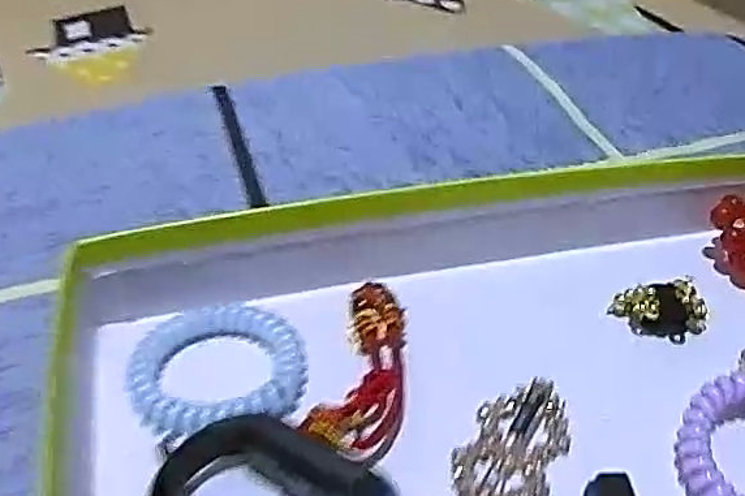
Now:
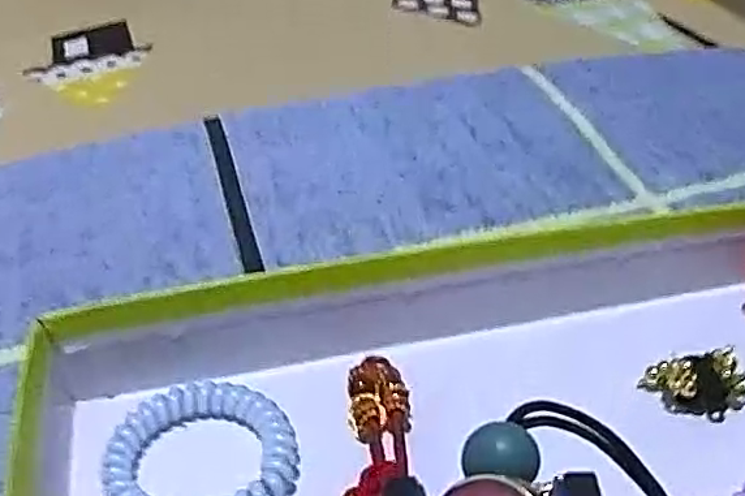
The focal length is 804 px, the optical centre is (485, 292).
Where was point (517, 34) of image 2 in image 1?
[499, 20]
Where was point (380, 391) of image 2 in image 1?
[379, 309]
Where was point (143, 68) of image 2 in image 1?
[144, 49]
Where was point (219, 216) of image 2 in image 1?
[227, 169]
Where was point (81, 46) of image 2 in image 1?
[82, 28]
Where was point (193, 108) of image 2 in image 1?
[198, 80]
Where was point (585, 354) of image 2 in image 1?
[560, 286]
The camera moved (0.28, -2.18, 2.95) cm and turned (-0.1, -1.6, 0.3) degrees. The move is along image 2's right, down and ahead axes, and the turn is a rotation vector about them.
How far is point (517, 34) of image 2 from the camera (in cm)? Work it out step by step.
Match in image 1: (499, 20)
Lens distortion: too large to triangulate
Estimated depth ≈ 60.6 cm
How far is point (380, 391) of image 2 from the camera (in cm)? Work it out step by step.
Match in image 1: (379, 309)
Lens distortion: small
Without the rotation = (379, 309) rotated by (0.1, 1.6, -0.3) degrees = (402, 308)
Shift in y = 308 - 391 = -83 px
Pixels from centre = 308 - 292 = 16 px
Depth = (focal length · move down - pixels from centre · move ahead) / shift = (804 · (-2.18) - 16 · 2.95) / (-83) = (-1752.72 - 47.2) / (-83) = -1799.92 / (-83) = 21.7 cm
